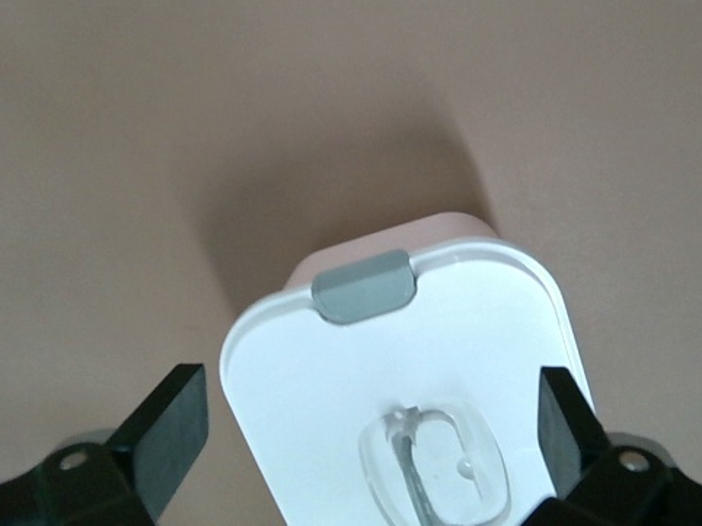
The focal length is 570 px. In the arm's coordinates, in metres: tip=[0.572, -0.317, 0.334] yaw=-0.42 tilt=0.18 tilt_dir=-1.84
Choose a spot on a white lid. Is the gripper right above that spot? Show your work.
White lid: pixel (324, 395)
Spot straight below the gripper: (384, 154)
Offset right in the image: about -0.043 m
Offset up in the image: about -0.132 m
Image right, in the arm's axes = (cos(yaw), sin(yaw)) = (cos(-0.42), sin(-0.42)) = (0.913, -0.408)
Image up, in the arm's axes = (-sin(yaw), cos(yaw)) = (0.408, 0.913)
Move = offset right * image right + offset up * image up = -0.043 * (0.913, -0.408) + (-0.132) * (0.408, 0.913) = (-0.093, -0.103) m
New position = tip + move = (0.572, -0.317) + (-0.093, -0.103) = (0.479, -0.420) m
Length of the move = sqrt((-0.093)^2 + (-0.103)^2) = 0.139 m
Lined up (within 0.02 m)? 0.139 >= 0.02, so no
